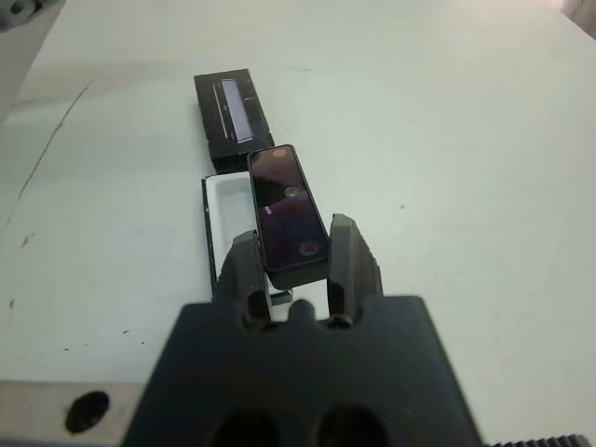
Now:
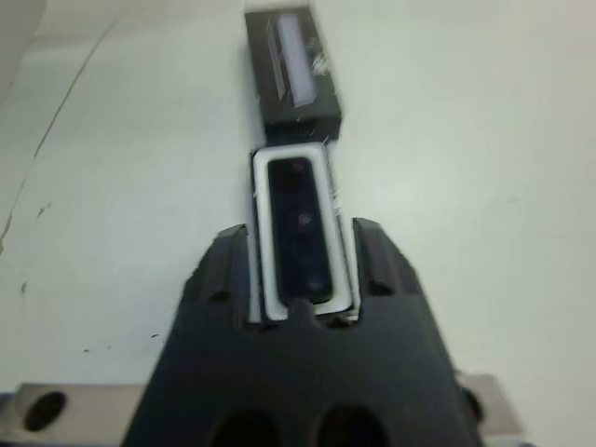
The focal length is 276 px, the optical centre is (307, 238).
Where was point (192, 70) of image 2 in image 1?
[155, 121]
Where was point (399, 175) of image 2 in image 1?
[325, 191]
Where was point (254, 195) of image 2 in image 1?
[207, 210]
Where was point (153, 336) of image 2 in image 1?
[124, 332]
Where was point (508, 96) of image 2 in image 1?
[409, 126]
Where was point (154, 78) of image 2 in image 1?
[122, 129]
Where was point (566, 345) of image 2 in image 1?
[464, 309]
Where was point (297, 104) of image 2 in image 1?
[239, 141]
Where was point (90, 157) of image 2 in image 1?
[68, 195]
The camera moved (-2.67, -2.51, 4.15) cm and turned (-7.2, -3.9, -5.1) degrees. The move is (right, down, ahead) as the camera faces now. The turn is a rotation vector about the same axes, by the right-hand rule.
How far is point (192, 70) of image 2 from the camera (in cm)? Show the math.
Same point in image 1: (155, 121)
Lens distortion: small
With the camera's turn undone = (155, 121) rotated by (7.2, 3.9, 5.1) degrees = (182, 69)
Shift in x = 182 - 192 = -10 px
Pixels from centre = 182 - 307 = -125 px
Depth = (focal length * move right - pixels from centre * move ahead) / shift = (276 * (-2.67) - (-125) * 4.15) / (-10) = (-736.92 - (-518.75)) / (-10) = -218.17 / (-10) = 21.8 cm
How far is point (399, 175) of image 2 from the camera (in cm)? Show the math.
Same point in image 1: (325, 191)
Lens distortion: small
With the camera's turn undone = (325, 191) rotated by (7.2, 3.9, 5.1) degrees = (351, 157)
Shift in x = 351 - 399 = -48 px
Pixels from centre = 351 - 307 = 44 px
Depth = (focal length * move right - pixels from centre * move ahead) / shift = (276 * (-2.67) - 44 * 4.15) / (-48) = (-736.92 - 182.6) / (-48) = -919.52 / (-48) = 19.2 cm
